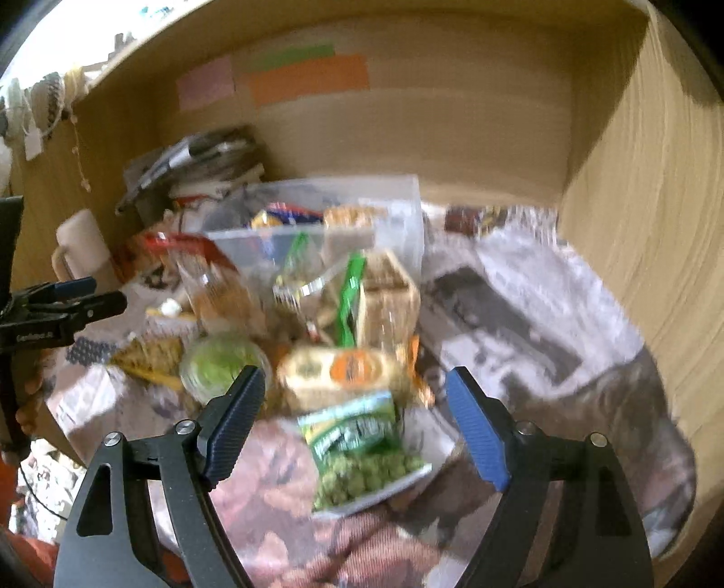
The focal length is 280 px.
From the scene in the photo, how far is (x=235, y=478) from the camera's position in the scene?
0.14 meters

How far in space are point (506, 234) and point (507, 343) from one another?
9.24 inches

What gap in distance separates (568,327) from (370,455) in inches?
8.48

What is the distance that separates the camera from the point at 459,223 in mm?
386

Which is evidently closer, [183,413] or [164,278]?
[183,413]

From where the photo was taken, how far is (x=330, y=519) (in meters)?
0.11

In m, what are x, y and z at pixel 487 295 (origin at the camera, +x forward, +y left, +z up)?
(0.254, -0.129, 0.005)

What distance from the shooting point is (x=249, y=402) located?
0.302 ft

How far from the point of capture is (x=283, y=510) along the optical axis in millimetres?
120

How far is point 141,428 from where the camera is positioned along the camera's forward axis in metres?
0.15

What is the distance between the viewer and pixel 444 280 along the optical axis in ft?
0.91

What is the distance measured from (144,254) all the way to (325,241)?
1.253 ft

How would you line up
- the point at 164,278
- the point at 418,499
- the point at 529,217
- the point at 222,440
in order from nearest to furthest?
the point at 222,440
the point at 418,499
the point at 164,278
the point at 529,217

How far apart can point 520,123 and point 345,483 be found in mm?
459

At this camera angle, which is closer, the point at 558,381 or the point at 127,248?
the point at 558,381

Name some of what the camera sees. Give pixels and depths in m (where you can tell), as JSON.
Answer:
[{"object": "clear box", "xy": [316, 217]}, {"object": "yellow-orange packet", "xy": [340, 370], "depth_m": 0.169}, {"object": "green pea packet", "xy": [357, 434], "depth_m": 0.132}]

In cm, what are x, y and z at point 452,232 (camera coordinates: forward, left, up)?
(36.9, -13.6, 9.5)

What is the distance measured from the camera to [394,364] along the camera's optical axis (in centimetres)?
16.8
